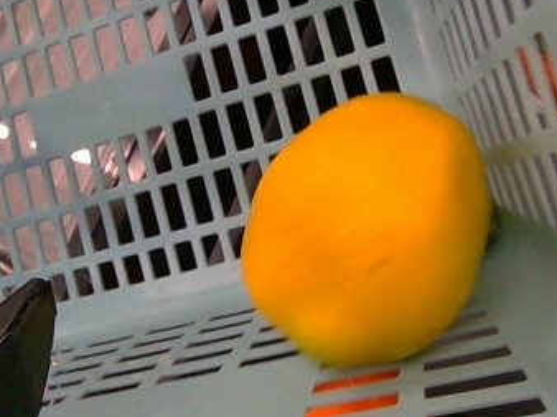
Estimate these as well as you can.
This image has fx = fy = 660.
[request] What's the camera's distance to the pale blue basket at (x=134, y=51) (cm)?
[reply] 32.3 cm.
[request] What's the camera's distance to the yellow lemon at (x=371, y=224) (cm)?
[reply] 17.9 cm.
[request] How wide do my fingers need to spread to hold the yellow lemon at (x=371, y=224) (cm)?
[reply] 8.2 cm.
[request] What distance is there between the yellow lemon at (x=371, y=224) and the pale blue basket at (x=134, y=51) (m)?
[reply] 0.185 m.
